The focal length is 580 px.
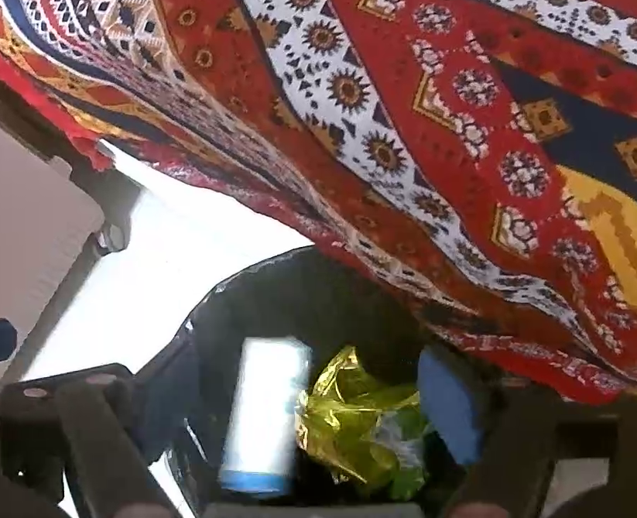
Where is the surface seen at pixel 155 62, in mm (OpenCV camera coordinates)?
(-70, -83, 229)

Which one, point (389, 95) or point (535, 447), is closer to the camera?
point (535, 447)

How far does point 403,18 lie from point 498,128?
5.7 cm

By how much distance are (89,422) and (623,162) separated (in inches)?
6.15

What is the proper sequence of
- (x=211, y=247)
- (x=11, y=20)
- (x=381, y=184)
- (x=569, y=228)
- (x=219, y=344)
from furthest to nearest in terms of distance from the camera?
(x=211, y=247), (x=219, y=344), (x=11, y=20), (x=381, y=184), (x=569, y=228)

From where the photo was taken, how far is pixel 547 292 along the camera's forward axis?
0.20m

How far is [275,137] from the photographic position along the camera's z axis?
0.724 feet

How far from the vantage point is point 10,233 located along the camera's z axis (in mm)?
789

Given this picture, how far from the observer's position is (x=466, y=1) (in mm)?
188

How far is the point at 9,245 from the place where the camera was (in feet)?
2.62

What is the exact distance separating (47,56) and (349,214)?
0.19m

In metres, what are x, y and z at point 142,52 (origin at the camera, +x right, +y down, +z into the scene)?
(-0.076, -0.088, 0.230)

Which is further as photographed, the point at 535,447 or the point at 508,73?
the point at 508,73

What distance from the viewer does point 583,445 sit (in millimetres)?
77

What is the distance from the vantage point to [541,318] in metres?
0.24

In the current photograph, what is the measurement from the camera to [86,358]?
0.94 m

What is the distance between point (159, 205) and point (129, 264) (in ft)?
0.39
